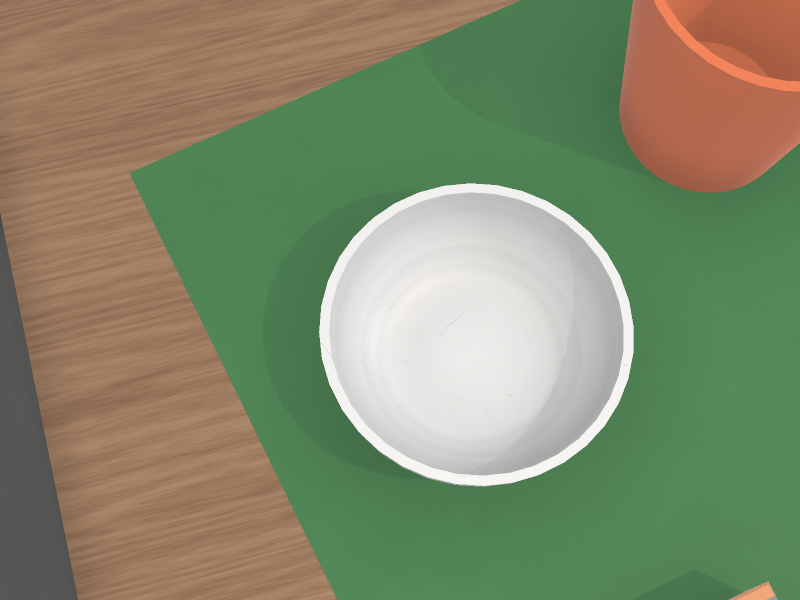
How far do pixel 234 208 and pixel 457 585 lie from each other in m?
0.143

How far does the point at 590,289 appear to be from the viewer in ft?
1.476

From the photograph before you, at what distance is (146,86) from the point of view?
1332mm

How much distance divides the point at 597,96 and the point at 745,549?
15.9 cm

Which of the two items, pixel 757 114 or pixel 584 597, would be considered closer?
pixel 757 114

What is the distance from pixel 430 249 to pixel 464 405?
5.1 cm

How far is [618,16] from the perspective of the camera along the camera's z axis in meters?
0.501

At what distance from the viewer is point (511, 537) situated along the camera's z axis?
444 millimetres

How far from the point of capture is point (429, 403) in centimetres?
45.2

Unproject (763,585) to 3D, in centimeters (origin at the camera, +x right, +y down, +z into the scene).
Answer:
(10.5, 8.3, 41.4)

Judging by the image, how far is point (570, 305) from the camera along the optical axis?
17.96 inches

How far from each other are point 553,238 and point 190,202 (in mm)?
121

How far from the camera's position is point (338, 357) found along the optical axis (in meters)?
0.437

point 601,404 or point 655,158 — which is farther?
point 655,158

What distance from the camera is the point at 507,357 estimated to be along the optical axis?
1.502ft

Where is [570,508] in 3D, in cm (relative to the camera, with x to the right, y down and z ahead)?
(5.3, 6.5, 44.8)

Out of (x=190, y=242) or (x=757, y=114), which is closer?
(x=757, y=114)
